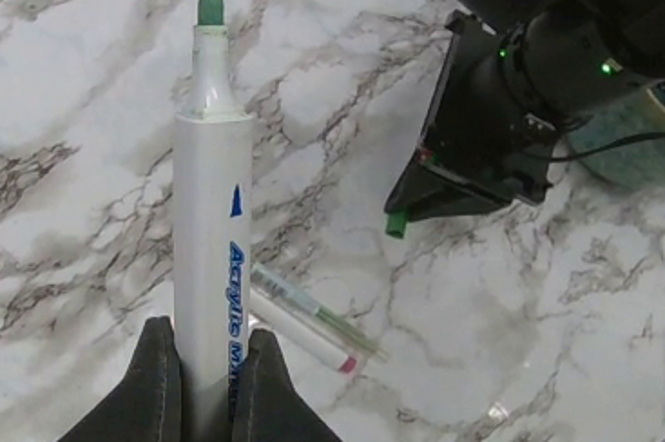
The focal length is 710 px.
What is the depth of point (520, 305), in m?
0.482
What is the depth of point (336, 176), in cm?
48.2
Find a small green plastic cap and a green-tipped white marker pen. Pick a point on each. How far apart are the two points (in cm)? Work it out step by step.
Small green plastic cap: at (211, 8), depth ≈ 10.8 cm
Green-tipped white marker pen: at (214, 129), depth ≈ 10.3 cm
Offset in the image plane ≈ 1.9 cm
Depth offset = 10.8 - 10.3 = 0.5 cm
Total distance = sqrt(offset in the image plane^2 + depth offset^2) = sqrt(1.9^2 + 0.5^2) = 2.0 cm
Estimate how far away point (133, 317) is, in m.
0.415
